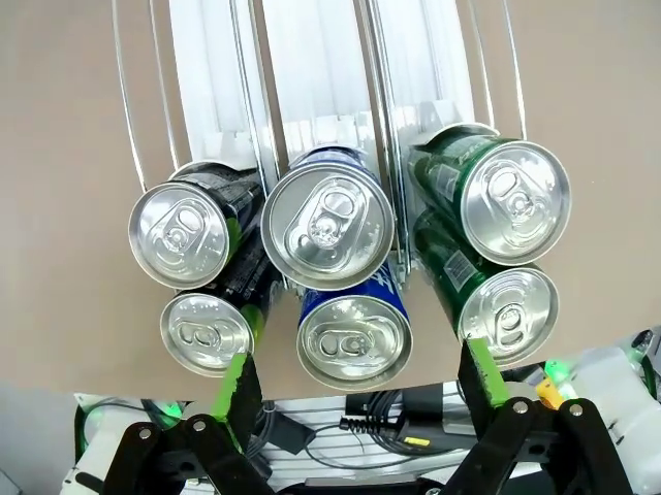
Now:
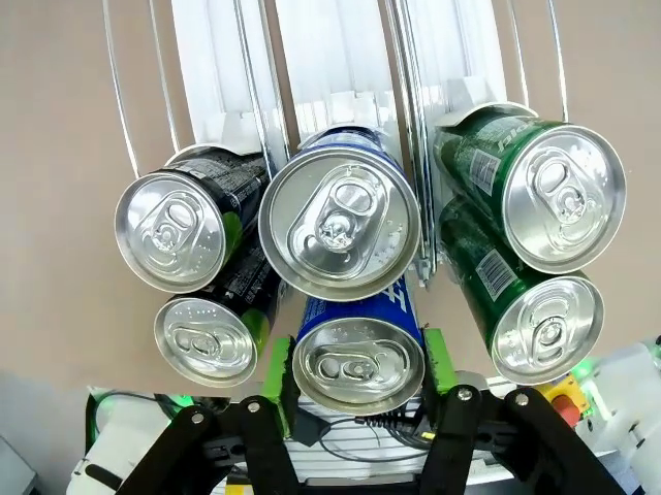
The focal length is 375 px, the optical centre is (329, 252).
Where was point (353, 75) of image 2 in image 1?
[336, 100]
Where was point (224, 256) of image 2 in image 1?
[227, 256]
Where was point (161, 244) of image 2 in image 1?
[171, 246]
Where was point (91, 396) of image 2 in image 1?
[80, 407]
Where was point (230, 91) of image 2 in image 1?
[225, 113]
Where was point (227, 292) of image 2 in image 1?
[227, 289]
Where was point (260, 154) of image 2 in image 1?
[255, 169]
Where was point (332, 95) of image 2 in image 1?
[317, 119]
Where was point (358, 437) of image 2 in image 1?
[343, 444]
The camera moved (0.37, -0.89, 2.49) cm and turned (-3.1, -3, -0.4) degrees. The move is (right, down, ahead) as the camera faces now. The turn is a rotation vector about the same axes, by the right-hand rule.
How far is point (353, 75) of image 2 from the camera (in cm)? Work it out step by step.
Match in image 1: (336, 100)
Lens distortion: too large to triangulate
Depth by eye ≈ 21.9 cm
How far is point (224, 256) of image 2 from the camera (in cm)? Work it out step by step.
Match in image 1: (227, 256)
Lens distortion: small
With the camera's turn undone = (227, 256) rotated by (3.1, 3, 0.4) degrees = (248, 235)
Parallax in x = 248 - 224 = 24 px
Pixels from centre = 248 - 329 = -81 px
Depth = (focal length * move right - pixels from centre * move ahead) / parallax = (375 * 0.37 - (-81) * 2.49) / 24 = (138.75 - (-201.69)) / 24 = 340.44 / 24 = 14.2 cm
